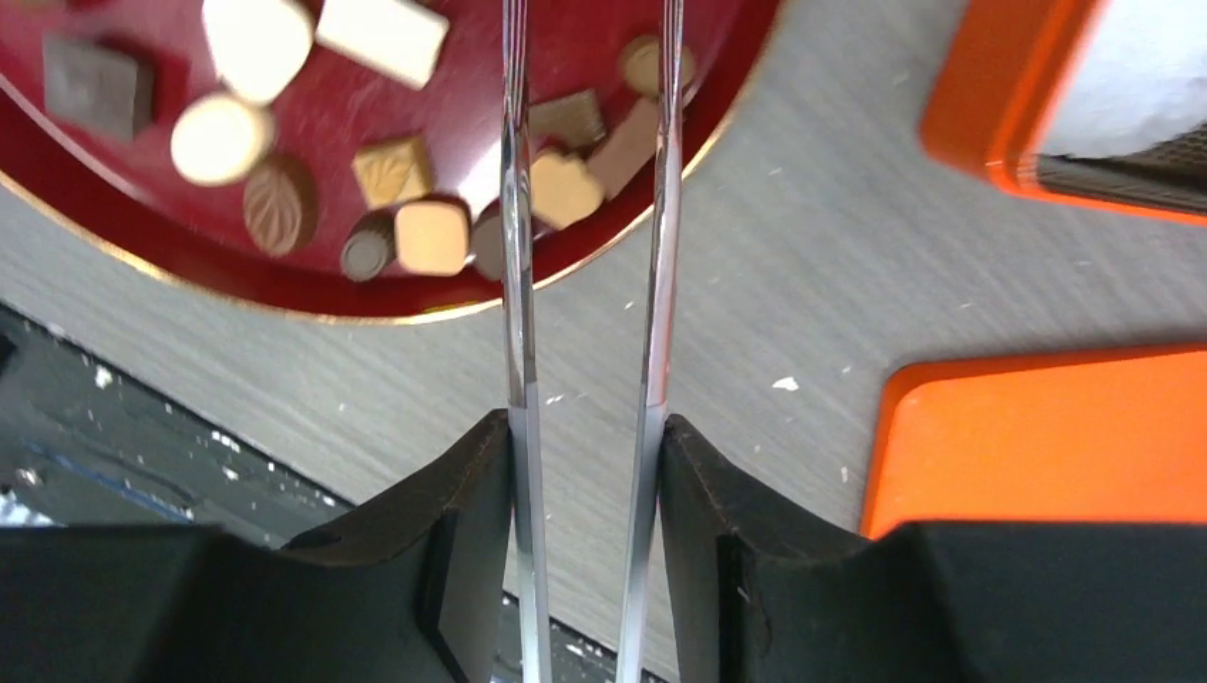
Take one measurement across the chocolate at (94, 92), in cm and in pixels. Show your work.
Real span ~ 2.8 cm
Edge pixels: (86, 129), (105, 49)
Apparent span = sqrt((105 - 86)**2 + (129 - 49)**2) = 82 px
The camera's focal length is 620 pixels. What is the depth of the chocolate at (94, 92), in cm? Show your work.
Distance from the camera = focal length * real span / apparent span = 620 * 2.8 / 82 = 21.2 cm
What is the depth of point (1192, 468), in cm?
30.6
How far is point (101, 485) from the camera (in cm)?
30.1
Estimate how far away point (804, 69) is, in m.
0.22
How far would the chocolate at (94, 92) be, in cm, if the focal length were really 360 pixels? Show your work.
Distance from the camera = focal length * real span / apparent span = 360 * 2.8 / 82 = 12.3 cm
